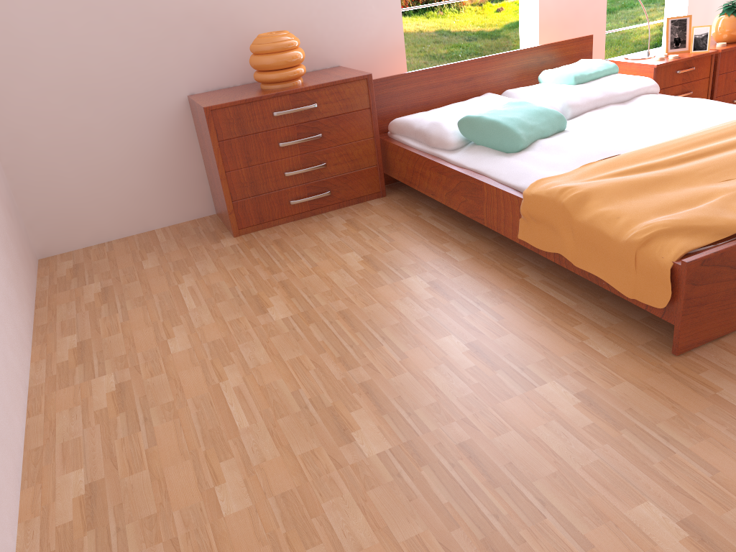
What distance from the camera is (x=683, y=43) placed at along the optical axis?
3532mm

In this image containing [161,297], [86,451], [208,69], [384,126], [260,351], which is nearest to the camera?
[86,451]

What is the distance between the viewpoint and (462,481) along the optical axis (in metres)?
1.48

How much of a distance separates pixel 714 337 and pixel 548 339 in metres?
0.46

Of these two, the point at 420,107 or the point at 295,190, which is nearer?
the point at 295,190

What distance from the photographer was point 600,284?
2.01 meters

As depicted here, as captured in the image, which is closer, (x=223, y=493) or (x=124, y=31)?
(x=223, y=493)

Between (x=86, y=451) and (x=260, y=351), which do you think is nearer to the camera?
(x=86, y=451)

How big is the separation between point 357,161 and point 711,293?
1839 millimetres

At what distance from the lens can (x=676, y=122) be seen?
2.76m

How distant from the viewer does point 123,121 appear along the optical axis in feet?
9.98

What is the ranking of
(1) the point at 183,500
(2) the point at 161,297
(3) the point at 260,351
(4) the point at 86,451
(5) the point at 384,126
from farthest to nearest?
(5) the point at 384,126, (2) the point at 161,297, (3) the point at 260,351, (4) the point at 86,451, (1) the point at 183,500

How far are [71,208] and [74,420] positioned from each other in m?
1.53

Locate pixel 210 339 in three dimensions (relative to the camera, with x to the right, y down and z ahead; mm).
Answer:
(-545, 221, 2210)

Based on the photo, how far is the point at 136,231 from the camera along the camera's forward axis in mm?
3254

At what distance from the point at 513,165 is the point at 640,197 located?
57 centimetres

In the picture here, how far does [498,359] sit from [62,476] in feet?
4.07

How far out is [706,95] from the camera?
3582mm

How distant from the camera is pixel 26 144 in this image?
2910 millimetres

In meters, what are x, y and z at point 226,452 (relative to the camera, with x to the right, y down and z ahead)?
(-0.37, 0.46, 1.67)

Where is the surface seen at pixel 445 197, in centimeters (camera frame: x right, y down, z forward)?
(34, -35, 281)

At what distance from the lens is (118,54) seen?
293 cm

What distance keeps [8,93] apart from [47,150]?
0.93 feet
